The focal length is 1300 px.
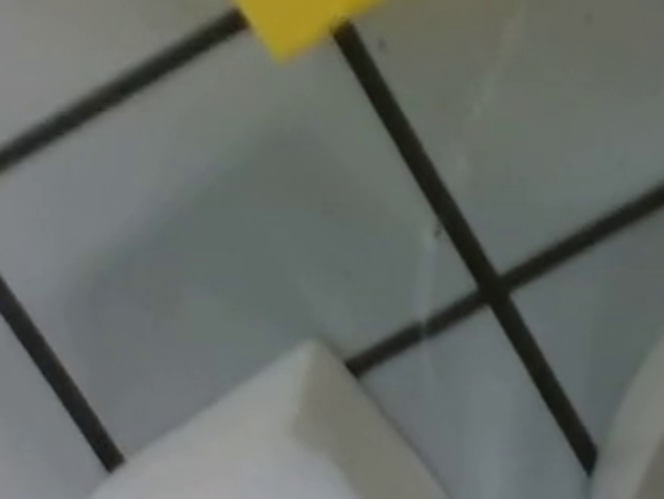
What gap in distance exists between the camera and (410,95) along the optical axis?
155 millimetres

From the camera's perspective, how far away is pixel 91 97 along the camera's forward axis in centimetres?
15.7

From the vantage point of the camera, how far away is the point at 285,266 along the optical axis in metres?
0.16

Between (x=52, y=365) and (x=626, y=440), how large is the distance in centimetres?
7.0

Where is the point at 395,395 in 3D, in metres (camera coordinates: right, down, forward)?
(0.008, 0.018, 0.160)

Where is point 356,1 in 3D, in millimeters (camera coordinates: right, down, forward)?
(2, -23, 121)

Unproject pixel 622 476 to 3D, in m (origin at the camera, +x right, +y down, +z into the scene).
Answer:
(0.033, 0.026, 0.148)

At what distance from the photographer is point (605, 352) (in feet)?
0.52

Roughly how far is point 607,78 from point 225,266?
0.168ft

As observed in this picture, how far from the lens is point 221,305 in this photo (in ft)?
0.52

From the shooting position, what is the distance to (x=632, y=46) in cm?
15.3

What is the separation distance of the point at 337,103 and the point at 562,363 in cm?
4.2

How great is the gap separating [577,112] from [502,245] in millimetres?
18

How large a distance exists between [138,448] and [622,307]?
62 millimetres

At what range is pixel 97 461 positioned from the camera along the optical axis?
163mm

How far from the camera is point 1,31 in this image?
0.513 feet

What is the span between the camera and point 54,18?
15.6 cm

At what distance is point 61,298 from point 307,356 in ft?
0.10
